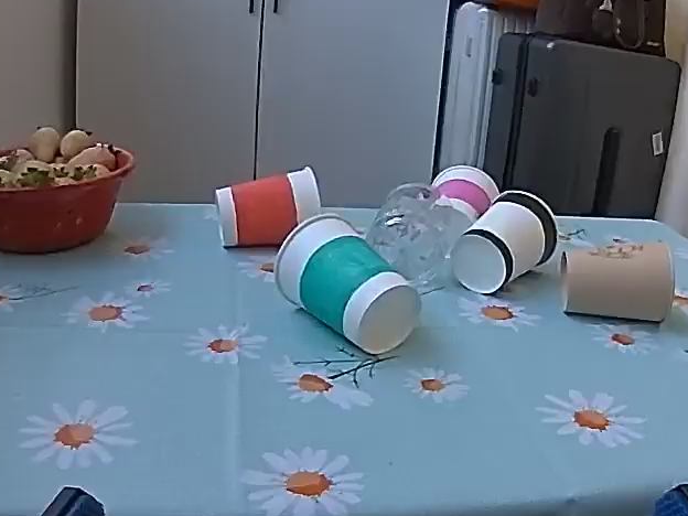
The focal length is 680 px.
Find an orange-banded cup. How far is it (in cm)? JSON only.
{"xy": [267, 205], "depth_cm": 61.5}
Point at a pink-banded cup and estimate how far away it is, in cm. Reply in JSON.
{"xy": [465, 192], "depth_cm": 66.5}
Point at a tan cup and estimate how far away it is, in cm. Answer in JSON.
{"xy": [617, 280], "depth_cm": 53.2}
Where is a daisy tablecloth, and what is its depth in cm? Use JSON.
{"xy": [160, 385], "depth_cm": 40.5}
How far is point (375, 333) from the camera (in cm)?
45.7
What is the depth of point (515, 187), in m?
1.553
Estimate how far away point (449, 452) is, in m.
0.371
